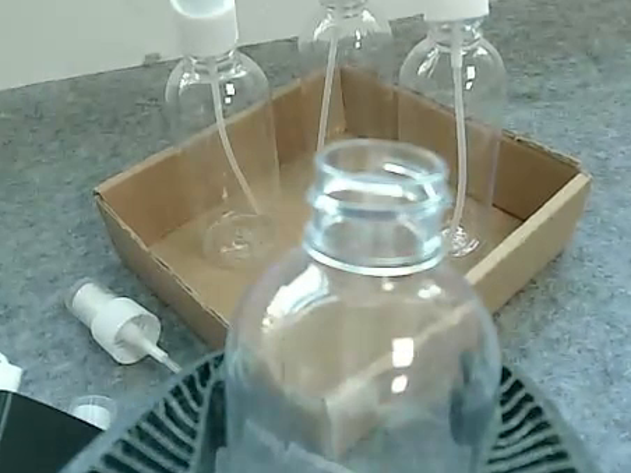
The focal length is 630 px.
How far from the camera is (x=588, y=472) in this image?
0.089 m

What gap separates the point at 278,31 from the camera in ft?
1.455

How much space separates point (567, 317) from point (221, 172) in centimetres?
15.4

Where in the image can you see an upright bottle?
(365, 311)

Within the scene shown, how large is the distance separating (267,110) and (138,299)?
102 millimetres

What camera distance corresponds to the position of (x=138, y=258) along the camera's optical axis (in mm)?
266

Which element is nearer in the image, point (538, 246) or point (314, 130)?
point (538, 246)

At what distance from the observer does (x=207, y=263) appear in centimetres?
28.9

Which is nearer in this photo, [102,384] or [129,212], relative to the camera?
[102,384]

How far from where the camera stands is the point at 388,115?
0.307m

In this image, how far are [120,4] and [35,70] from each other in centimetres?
7.4

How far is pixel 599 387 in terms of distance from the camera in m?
0.235

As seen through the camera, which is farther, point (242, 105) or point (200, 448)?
point (242, 105)

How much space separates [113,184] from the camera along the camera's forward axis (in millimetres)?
272

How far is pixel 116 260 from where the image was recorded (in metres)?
0.300

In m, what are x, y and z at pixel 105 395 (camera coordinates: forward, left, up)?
(0.246, 0.082, -0.062)

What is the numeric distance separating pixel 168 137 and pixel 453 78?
195mm

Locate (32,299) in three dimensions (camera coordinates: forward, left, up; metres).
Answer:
(0.286, 0.128, -0.028)
